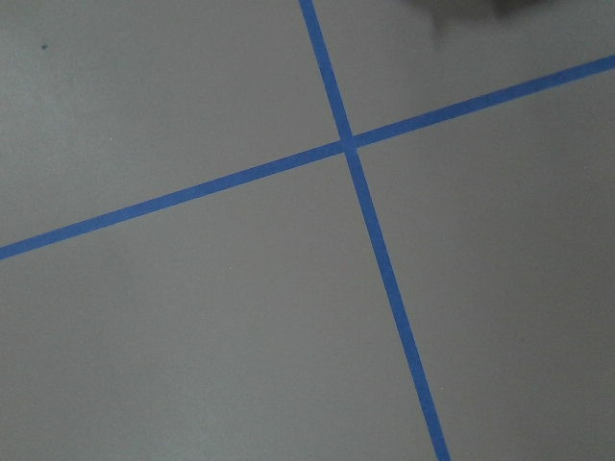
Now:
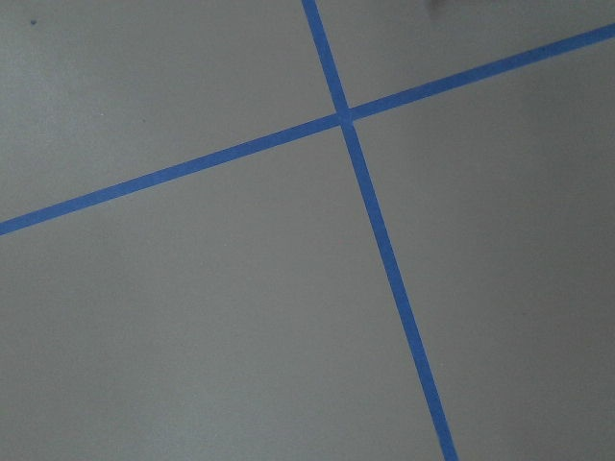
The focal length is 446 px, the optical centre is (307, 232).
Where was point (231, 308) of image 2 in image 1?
[235, 330]
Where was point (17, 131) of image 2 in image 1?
[27, 153]
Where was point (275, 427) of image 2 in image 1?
[278, 448]
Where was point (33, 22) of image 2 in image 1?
[43, 47]
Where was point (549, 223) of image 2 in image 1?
[549, 250]
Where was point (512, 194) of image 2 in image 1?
[513, 221]
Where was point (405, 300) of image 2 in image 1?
[406, 324]
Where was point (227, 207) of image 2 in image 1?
[232, 231]
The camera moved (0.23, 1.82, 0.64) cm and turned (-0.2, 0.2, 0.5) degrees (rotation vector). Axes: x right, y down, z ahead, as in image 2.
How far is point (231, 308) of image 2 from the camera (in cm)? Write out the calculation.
Same point in image 1: (235, 330)
Lens distortion: small
With the camera's turn undone = (235, 330) rotated by (0.2, -0.2, -0.5) degrees = (234, 329)
Parallax in y = 329 - 308 = 21 px
Pixels from centre = 329 - 232 = 97 px
Depth = (focal length * move down - pixels from centre * move ahead) / parallax = (446 * 1.82 - 97 * 0.64) / 21 = (811.72 - 62.08) / 21 = 749.64 / 21 = 35.7 cm
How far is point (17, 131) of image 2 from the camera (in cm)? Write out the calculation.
Same point in image 1: (27, 153)
Lens distortion: small
With the camera's turn undone = (27, 153) rotated by (0.2, -0.2, -0.5) degrees = (24, 154)
Parallax in y = 154 - 131 = 23 px
Pixels from centre = 154 - 232 = -78 px
Depth = (focal length * move down - pixels from centre * move ahead) / parallax = (446 * 1.82 - (-78) * 0.64) / 23 = (811.72 - (-49.92)) / 23 = 861.64 / 23 = 37.5 cm
